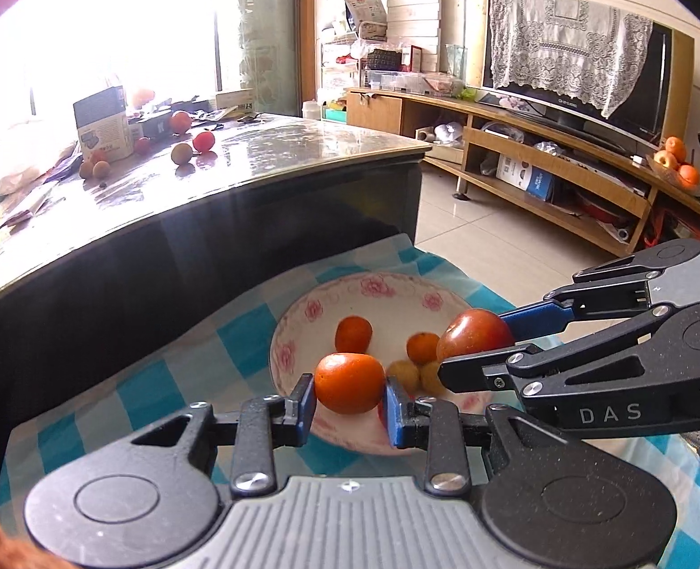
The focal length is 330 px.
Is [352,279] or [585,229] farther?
[585,229]

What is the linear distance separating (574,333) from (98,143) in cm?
106.2

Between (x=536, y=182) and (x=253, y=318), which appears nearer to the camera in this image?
(x=253, y=318)

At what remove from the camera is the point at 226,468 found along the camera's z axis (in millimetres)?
205

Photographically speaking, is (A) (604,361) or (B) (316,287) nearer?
(A) (604,361)

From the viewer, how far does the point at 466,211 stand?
1.20m

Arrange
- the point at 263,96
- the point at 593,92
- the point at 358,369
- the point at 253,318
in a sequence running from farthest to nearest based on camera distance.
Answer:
1. the point at 263,96
2. the point at 593,92
3. the point at 253,318
4. the point at 358,369

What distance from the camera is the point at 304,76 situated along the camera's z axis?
7.816 feet

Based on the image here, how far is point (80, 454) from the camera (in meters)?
0.19

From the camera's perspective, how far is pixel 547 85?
3.038 ft

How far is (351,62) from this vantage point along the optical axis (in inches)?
66.09

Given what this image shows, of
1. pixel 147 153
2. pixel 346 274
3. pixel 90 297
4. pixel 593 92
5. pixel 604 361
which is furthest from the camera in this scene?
pixel 593 92

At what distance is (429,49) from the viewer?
1.43 metres

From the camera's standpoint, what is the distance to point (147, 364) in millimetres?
258

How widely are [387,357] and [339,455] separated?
9.4 centimetres

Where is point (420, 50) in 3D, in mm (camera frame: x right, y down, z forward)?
(379, -1281, 1462)

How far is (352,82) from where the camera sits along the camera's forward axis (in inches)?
68.83

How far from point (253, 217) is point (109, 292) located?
0.14m

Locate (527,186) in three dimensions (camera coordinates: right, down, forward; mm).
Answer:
(654, -373, 1073)

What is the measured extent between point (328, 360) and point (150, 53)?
3.17 metres

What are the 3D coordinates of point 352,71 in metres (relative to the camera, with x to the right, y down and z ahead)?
(0.015, -1.282, 1.712)

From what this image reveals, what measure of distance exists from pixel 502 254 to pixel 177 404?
968 mm

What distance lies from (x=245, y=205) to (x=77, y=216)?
163mm
